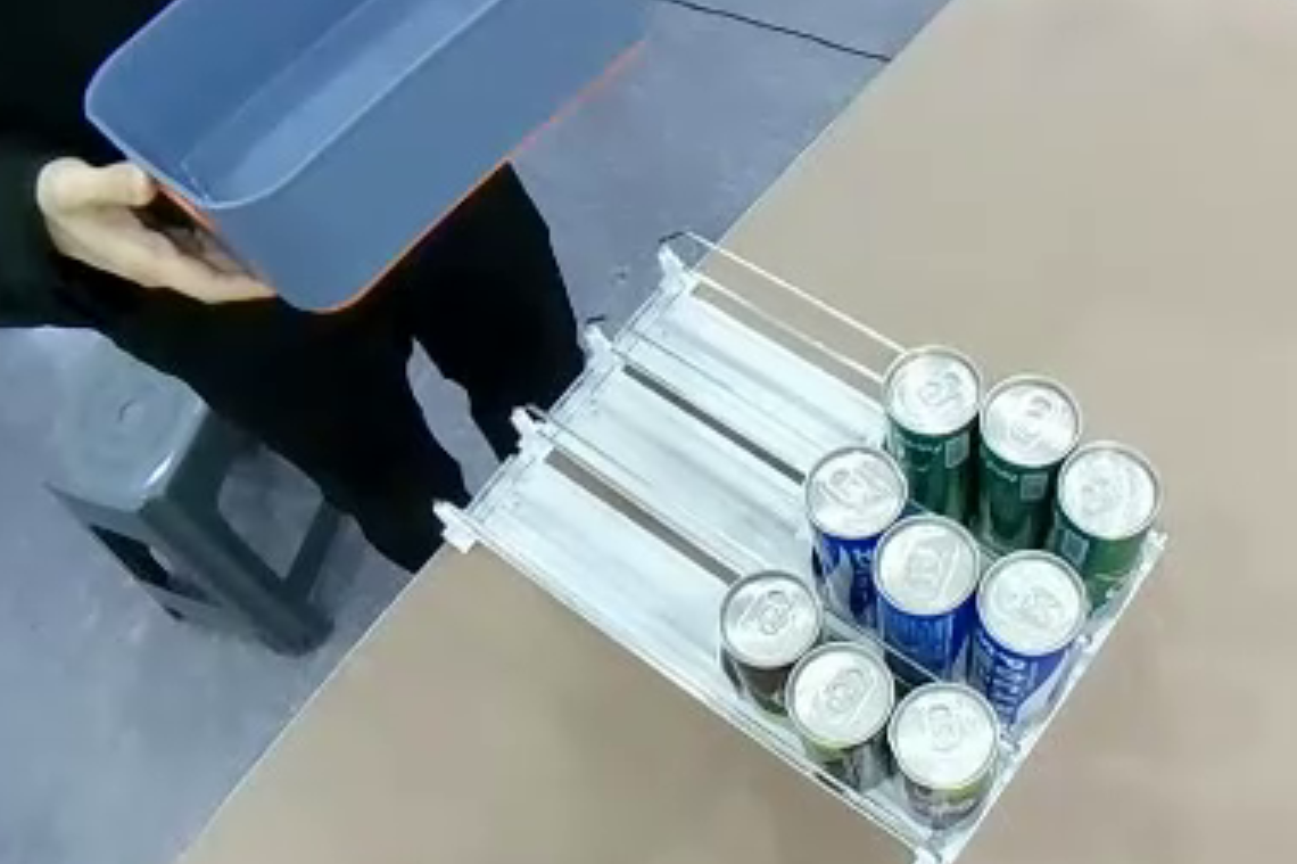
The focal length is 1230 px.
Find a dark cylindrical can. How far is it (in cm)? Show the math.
Pixel: (930, 391)
Opposite edges: (888, 429), (973, 435)
Apparent size = √((973 − 888)² + (435 − 429)²) = 85 px
Physical size ≈ 4.4 cm
Depth = focal length × physical size ÷ apparent size = 1230 × 4.4 ÷ 85 = 63.7 cm
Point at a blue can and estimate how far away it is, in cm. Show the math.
Pixel: (930, 558)
Opposite edges: (878, 597), (971, 597)
Apparent size = 971 − 878 = 93 px
Physical size ≈ 4.3 cm
Depth = focal length × physical size ÷ apparent size = 1230 × 4.3 ÷ 93 = 56.9 cm
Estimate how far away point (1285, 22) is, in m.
0.878
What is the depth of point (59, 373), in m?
2.042
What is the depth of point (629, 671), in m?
0.728
